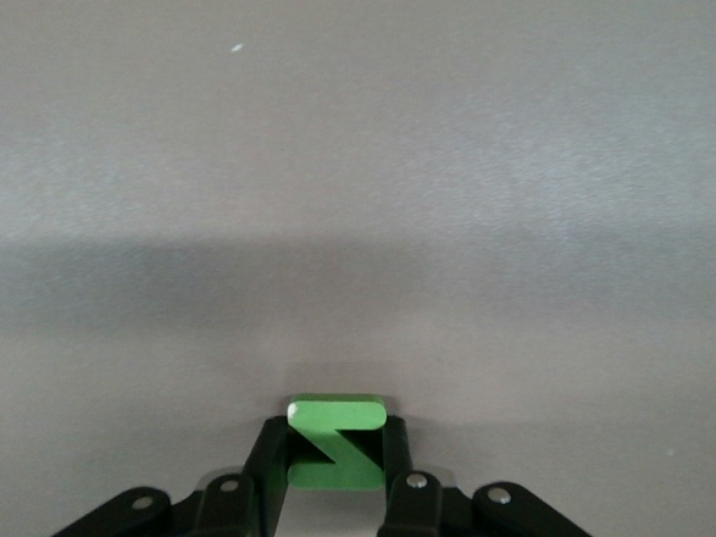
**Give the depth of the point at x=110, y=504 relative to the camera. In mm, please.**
108 millimeters

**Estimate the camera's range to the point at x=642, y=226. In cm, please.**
15.1 centimeters

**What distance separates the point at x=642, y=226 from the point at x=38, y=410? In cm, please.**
20.8 centimeters

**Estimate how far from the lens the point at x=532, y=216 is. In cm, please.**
15.1 centimeters

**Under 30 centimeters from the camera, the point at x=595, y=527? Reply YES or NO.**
YES

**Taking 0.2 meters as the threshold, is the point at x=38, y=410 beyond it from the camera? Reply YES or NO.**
NO

